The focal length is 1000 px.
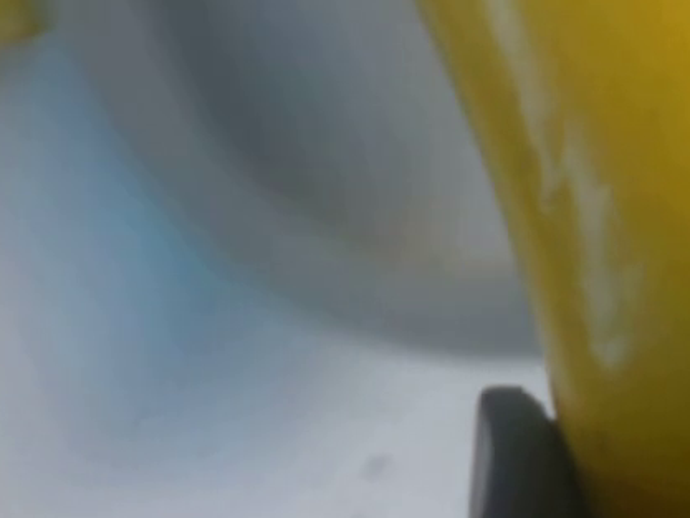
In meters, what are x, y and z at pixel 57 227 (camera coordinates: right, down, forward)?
(-0.062, -0.007, 0.216)

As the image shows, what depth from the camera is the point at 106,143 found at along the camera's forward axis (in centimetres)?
21.4

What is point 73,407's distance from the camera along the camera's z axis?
219 millimetres

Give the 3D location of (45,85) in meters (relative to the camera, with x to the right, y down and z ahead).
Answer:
(-0.063, -0.036, 0.211)

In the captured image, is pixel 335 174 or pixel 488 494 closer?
pixel 488 494

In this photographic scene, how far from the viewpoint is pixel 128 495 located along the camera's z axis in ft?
0.723

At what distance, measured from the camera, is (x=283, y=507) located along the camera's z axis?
0.721 feet

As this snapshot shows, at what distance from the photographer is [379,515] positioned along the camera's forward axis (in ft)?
0.719

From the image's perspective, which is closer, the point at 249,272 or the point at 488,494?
the point at 488,494

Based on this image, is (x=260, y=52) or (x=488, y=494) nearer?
(x=488, y=494)

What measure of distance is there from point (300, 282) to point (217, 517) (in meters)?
0.055

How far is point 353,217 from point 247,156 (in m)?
0.026

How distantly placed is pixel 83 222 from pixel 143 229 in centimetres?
1.3

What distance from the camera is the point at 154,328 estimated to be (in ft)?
0.715

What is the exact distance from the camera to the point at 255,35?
213 mm

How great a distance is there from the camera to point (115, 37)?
212 mm

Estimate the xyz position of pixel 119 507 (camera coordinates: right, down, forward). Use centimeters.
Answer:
(-5.0, 5.5, 22.0)

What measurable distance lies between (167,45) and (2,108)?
3.7 centimetres

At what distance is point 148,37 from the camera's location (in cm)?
21.3

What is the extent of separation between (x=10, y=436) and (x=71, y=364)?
2.1 centimetres
